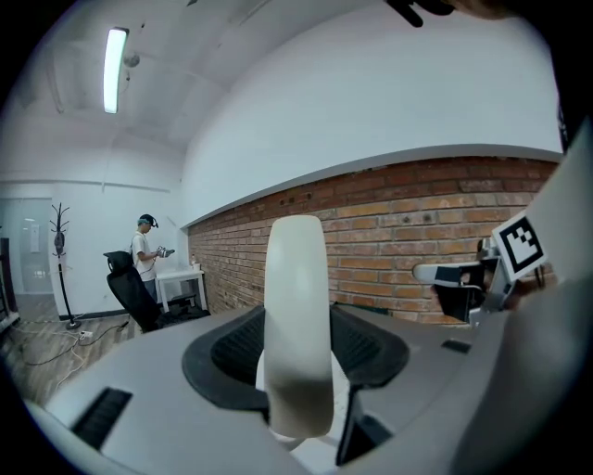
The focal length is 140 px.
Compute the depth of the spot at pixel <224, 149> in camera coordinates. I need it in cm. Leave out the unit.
108.4
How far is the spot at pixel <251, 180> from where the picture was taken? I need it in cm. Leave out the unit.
82.2
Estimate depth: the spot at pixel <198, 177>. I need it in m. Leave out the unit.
1.500
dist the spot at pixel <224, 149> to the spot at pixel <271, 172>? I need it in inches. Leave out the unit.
30.7
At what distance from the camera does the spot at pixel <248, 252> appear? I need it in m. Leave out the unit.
1.067
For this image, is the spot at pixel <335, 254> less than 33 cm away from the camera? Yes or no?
no
